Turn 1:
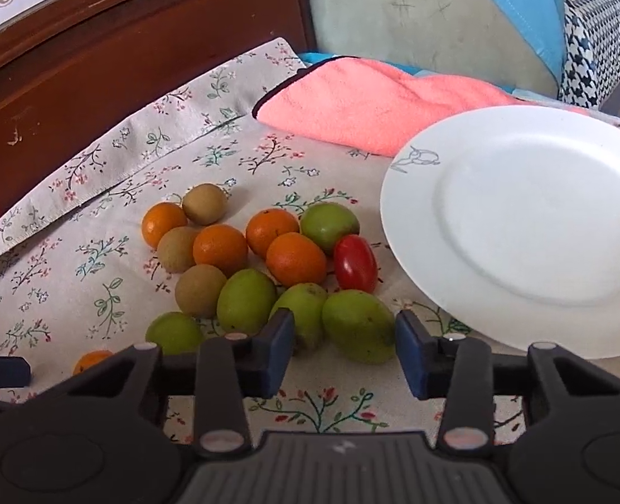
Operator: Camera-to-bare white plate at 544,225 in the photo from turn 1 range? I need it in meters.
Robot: 0.209
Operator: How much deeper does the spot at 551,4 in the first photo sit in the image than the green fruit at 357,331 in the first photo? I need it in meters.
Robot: 0.110
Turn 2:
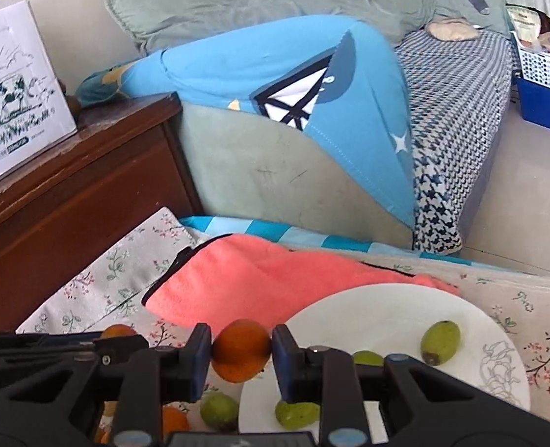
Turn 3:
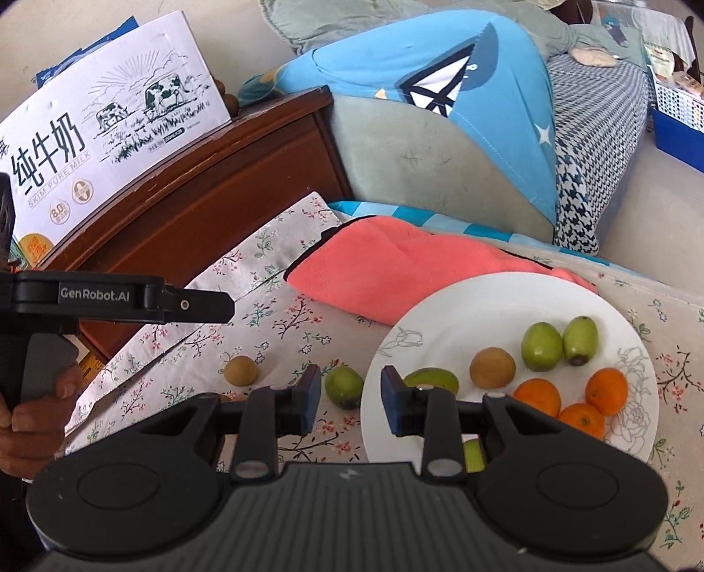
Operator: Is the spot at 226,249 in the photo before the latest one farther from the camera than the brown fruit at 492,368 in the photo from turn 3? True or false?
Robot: true
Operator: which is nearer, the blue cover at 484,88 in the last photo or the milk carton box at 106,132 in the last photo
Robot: blue cover
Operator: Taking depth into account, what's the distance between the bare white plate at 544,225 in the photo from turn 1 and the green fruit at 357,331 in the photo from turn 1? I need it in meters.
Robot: 0.129
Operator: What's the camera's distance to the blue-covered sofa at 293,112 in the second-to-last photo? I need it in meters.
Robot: 0.370
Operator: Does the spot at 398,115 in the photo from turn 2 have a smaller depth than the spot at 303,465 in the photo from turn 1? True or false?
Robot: false
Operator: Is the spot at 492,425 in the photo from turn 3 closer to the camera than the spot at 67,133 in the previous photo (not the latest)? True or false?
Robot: true
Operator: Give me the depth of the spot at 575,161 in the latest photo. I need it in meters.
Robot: 0.300
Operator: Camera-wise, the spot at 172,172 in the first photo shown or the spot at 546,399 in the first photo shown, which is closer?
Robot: spot at 546,399 in the first photo shown
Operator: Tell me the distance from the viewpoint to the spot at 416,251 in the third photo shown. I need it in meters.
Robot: 0.303
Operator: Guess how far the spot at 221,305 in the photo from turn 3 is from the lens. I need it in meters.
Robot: 0.184
